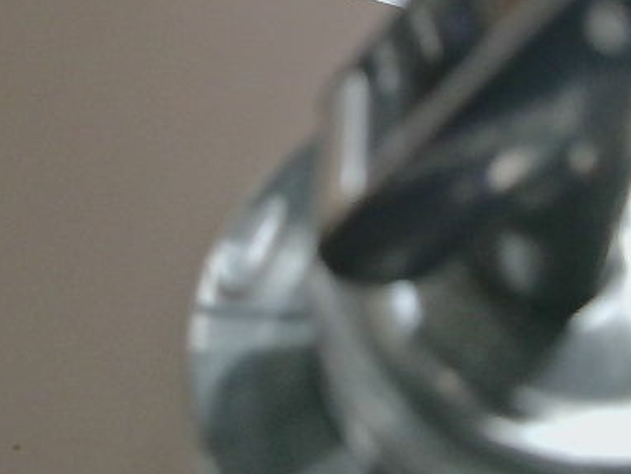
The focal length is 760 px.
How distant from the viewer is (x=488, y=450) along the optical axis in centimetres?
17.7

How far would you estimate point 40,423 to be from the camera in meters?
0.304

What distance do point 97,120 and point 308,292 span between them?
22.1 centimetres

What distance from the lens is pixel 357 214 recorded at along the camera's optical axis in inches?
7.28

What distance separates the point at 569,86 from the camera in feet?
0.475

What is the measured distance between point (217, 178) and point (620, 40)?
27.5 cm

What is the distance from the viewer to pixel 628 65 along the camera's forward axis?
0.139m

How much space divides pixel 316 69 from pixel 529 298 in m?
0.288

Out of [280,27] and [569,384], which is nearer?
[569,384]

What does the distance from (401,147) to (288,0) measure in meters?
0.344

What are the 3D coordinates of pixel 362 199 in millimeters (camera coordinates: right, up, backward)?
(11, 9, -183)

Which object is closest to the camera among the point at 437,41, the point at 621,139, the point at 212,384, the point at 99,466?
the point at 621,139

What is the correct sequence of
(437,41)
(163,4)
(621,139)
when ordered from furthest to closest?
(163,4) > (437,41) > (621,139)

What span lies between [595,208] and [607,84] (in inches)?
1.39

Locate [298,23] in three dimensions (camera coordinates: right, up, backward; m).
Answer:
(-0.011, 0.135, -0.476)

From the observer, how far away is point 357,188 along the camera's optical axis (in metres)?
0.185

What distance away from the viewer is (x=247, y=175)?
393 millimetres

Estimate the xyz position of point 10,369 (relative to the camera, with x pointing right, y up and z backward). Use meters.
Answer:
(-0.119, -0.051, -0.316)

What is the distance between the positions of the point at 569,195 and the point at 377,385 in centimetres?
6.8

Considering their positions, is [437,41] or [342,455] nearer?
[437,41]

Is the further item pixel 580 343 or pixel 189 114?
pixel 189 114

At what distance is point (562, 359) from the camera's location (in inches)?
7.39

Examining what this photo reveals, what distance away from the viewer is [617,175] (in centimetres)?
16.1
